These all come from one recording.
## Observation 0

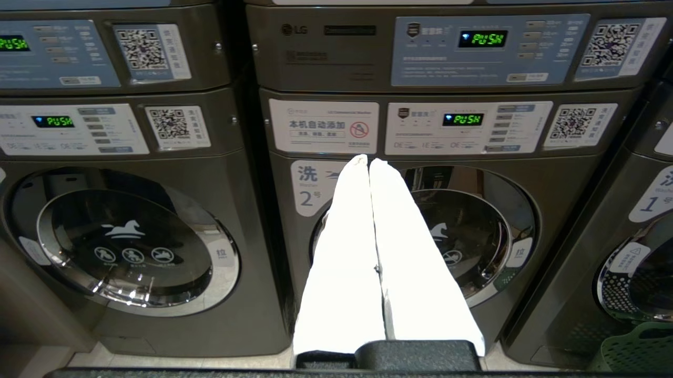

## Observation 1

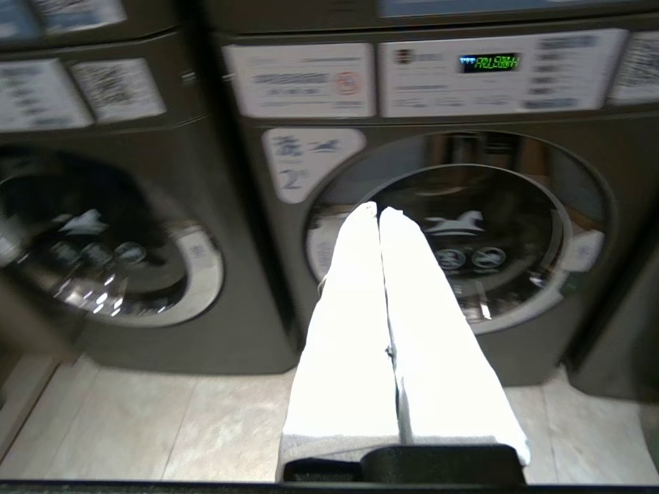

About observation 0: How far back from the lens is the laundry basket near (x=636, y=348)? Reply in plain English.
99.9 cm.
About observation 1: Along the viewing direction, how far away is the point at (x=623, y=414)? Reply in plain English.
Somewhere near 114.0 cm.
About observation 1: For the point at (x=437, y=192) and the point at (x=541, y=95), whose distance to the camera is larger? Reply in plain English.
The point at (x=437, y=192) lies farther out.
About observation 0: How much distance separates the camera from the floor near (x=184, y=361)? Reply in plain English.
The camera is 119.1 cm from the floor near (x=184, y=361).
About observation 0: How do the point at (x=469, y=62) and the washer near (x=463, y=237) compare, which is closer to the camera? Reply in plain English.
Looks like the point at (x=469, y=62).
